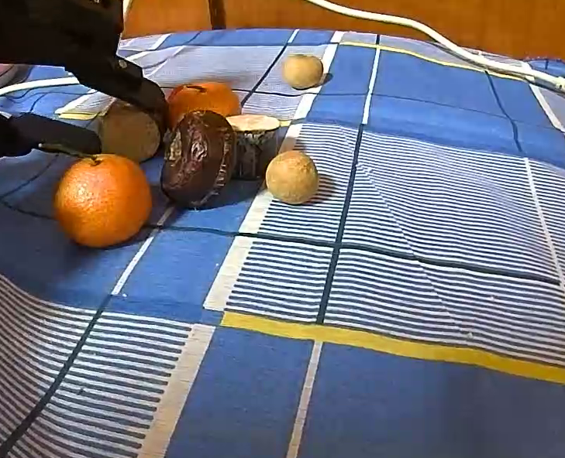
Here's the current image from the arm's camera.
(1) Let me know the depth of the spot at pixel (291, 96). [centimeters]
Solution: about 30.3 centimeters
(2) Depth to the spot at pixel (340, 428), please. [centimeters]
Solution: about 11.9 centimeters
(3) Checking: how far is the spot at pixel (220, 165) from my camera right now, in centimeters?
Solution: about 19.4 centimeters
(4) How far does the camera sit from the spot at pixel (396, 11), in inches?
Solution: about 16.9 inches
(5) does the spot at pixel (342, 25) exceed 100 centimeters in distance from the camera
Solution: no
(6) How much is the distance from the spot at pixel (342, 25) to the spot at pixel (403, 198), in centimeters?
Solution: about 29.1 centimeters
